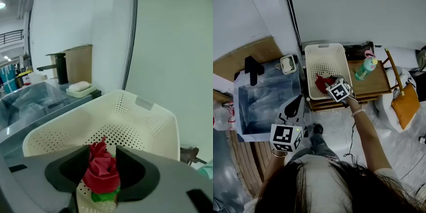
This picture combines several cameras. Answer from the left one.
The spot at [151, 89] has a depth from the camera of 0.422 m.
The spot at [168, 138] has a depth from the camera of 0.182 m.
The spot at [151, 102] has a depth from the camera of 0.272 m.
